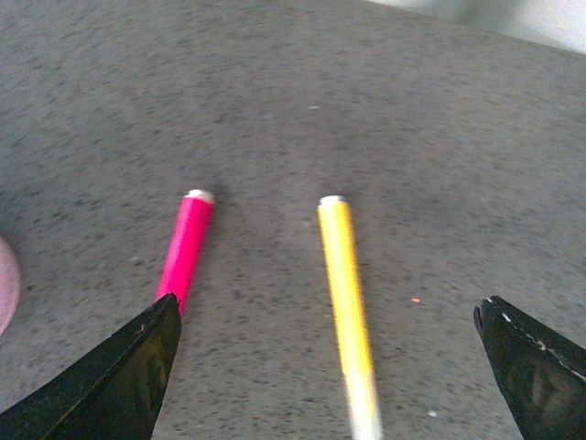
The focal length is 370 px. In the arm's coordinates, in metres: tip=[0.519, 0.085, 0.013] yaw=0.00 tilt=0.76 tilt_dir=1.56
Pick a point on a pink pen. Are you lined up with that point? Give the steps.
Pink pen: at (196, 211)
Where the gripper would land if it went straight down: (304, 309)
Gap right in the picture ≈ -0.061 m
Gap up in the picture ≈ 0.052 m
Picture right, in the arm's axes = (cos(yaw), sin(yaw)) = (cos(0.00), sin(0.00)) = (1.000, 0.000)
Picture up, in the arm's axes = (-sin(yaw), cos(yaw)) = (0.000, 1.000)
Move = gap right × picture right + gap up × picture up = -0.061 × (1.000, 0.000) + 0.052 × (0.000, 1.000) = (-0.061, 0.052) m
Goal = tip + move = (0.519, 0.085) + (-0.061, 0.052) = (0.458, 0.137) m
Distance to move = √((-0.061)² + 0.052²) = 0.080 m
Lined up (within 0.02 m)? 0.080 ≥ 0.02, so no
